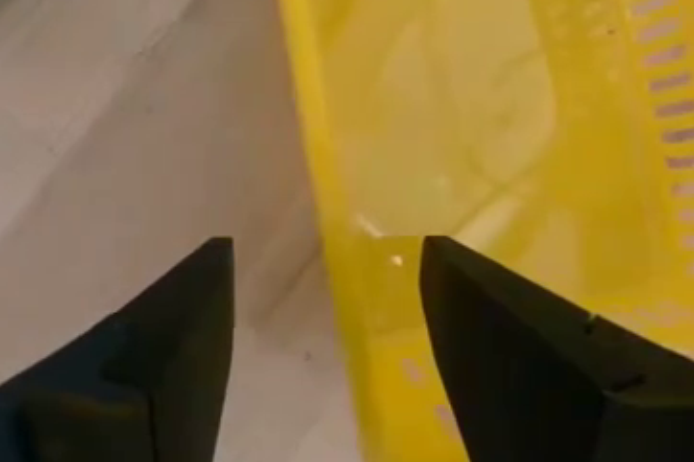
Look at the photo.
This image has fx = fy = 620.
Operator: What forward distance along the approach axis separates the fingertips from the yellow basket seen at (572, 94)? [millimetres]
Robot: 68 mm
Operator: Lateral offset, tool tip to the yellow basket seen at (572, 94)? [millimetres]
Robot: right 73 mm
